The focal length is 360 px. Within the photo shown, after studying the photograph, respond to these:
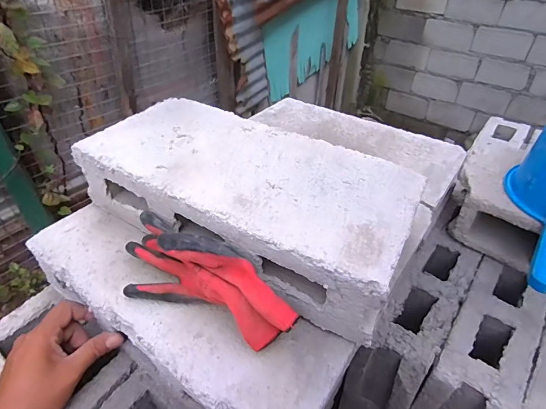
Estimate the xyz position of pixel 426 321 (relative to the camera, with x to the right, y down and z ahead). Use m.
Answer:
(0.212, 0.162, 0.501)

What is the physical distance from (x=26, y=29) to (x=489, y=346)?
5.179 feet

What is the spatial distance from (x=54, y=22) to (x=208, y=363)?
1447 millimetres

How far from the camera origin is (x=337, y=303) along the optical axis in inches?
13.46

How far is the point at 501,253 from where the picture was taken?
565 millimetres

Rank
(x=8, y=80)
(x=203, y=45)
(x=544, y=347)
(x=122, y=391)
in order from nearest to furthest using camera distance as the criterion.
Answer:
1. (x=122, y=391)
2. (x=544, y=347)
3. (x=8, y=80)
4. (x=203, y=45)

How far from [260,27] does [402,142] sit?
1.715 m

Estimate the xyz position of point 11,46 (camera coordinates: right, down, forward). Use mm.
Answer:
(-850, -515, 1179)

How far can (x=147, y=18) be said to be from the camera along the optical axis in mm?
1556

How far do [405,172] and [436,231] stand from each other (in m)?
0.247

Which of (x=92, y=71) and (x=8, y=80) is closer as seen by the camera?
(x=8, y=80)

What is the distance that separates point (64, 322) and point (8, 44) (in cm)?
118.4

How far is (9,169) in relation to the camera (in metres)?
1.419

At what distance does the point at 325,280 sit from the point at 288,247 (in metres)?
0.045

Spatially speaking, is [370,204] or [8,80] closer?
[370,204]

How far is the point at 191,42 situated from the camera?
5.960ft

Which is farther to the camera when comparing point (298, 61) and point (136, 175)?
point (298, 61)

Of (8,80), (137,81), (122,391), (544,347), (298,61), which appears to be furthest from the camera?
(298,61)

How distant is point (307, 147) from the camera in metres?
0.471

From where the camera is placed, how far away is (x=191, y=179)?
40.9 centimetres

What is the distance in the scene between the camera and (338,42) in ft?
8.741

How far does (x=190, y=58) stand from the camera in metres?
1.866

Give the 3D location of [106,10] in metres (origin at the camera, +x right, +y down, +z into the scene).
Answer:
(-0.639, -0.745, 1.392)
